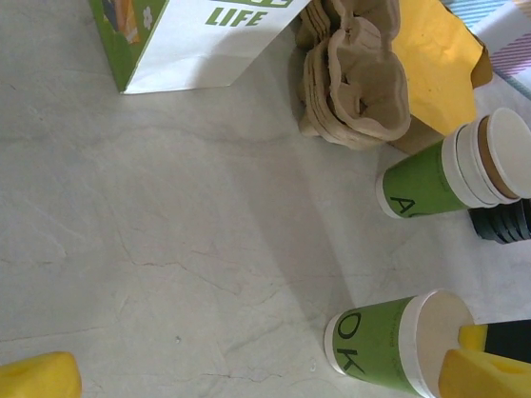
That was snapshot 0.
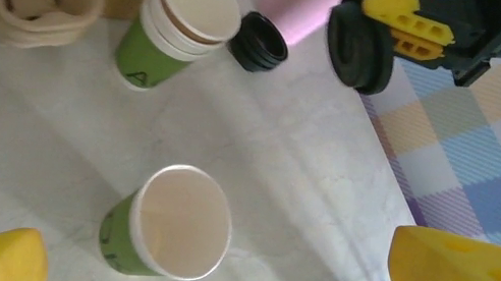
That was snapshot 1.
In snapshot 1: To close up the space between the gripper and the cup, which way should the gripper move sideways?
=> left
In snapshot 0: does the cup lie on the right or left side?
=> right
